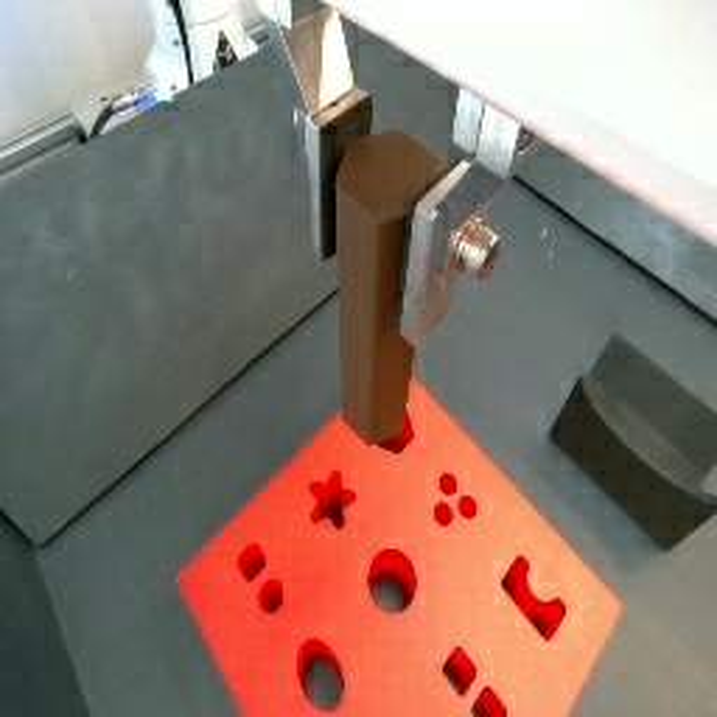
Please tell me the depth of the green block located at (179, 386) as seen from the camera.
I can't answer that: there isn't a green block in the photo.
Depth-wise, which is further back, point (245, 513) or point (295, 667)?
Point (245, 513)
Where in the image do you see the red block, and how far from the camera (in cm)?
(315, 583), 31.7 centimeters
